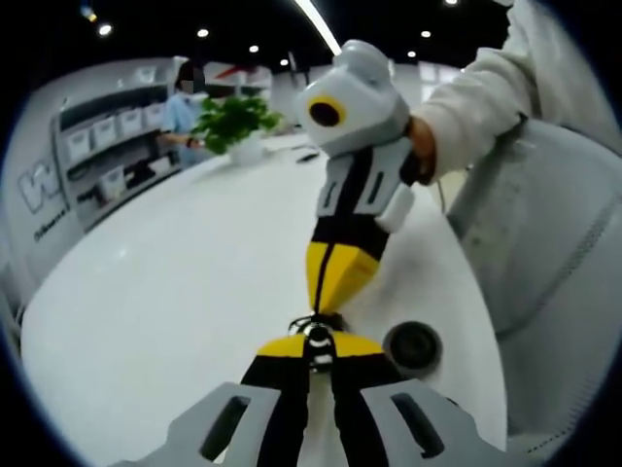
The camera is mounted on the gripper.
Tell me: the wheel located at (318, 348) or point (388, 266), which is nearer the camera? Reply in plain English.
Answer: the wheel located at (318, 348)
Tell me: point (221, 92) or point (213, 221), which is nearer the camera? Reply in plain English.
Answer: point (213, 221)
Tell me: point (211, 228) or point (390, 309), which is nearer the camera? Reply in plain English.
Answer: point (390, 309)
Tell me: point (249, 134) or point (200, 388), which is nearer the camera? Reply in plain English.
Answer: point (200, 388)
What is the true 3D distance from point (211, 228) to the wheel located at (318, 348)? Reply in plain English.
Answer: My estimate is 28.4 cm.
